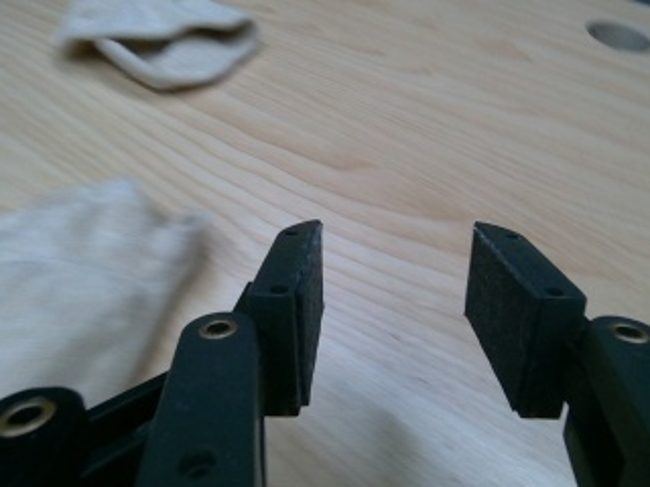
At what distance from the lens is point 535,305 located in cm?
7.0

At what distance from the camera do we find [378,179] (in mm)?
197

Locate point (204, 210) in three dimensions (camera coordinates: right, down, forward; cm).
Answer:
(-4.8, -1.3, 18.1)

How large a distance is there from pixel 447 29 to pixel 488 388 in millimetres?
255

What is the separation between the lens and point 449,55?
0.274 m

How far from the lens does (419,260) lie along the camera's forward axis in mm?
169

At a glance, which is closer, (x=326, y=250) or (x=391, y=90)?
(x=326, y=250)

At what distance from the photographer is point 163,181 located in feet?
0.621

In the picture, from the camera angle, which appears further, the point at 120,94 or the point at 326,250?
the point at 120,94

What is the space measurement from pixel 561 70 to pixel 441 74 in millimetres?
85

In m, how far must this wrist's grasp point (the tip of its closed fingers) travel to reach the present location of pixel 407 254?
0.061

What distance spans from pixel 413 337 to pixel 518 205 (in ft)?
0.285

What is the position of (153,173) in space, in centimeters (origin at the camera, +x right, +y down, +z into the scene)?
(-7.2, -3.0, 19.3)

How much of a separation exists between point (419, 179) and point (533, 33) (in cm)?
19.3

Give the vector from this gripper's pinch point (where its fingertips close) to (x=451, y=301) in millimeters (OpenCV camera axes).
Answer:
(28, 15, 46)

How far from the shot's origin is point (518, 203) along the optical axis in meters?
0.192

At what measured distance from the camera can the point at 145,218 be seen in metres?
0.176

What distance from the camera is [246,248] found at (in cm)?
16.9

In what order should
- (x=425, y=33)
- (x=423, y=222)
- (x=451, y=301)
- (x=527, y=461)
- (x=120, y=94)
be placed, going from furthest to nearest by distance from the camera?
(x=425, y=33)
(x=120, y=94)
(x=423, y=222)
(x=451, y=301)
(x=527, y=461)

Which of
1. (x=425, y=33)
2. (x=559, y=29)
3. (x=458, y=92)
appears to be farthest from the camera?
(x=559, y=29)

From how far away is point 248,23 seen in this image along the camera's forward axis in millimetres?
256

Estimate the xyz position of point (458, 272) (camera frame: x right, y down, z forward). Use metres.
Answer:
(0.051, 0.011, 0.166)

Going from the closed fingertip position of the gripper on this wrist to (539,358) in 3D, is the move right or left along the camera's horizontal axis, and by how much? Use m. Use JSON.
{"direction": "right", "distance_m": 0.019}

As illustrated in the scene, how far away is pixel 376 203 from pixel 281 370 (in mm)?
121

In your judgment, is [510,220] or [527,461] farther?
[510,220]

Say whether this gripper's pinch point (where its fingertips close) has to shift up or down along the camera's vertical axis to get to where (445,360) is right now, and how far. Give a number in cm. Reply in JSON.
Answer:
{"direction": "down", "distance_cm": 3.2}

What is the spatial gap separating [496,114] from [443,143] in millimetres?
45
